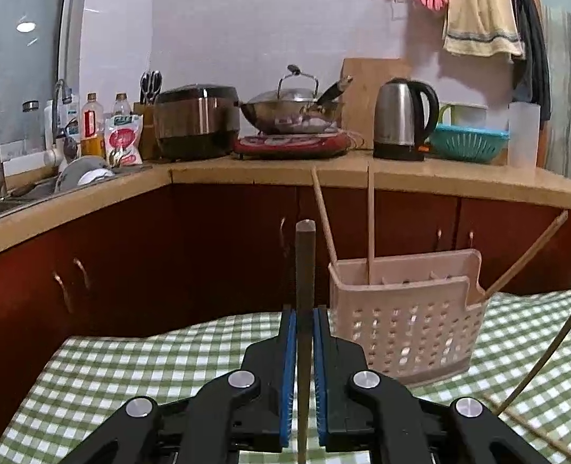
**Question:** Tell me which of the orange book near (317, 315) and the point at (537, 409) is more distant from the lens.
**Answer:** The camera can't see the orange book from here.

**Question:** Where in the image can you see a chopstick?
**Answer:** (305, 264)

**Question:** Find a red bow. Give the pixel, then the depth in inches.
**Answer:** The camera can't see the red bow from here.

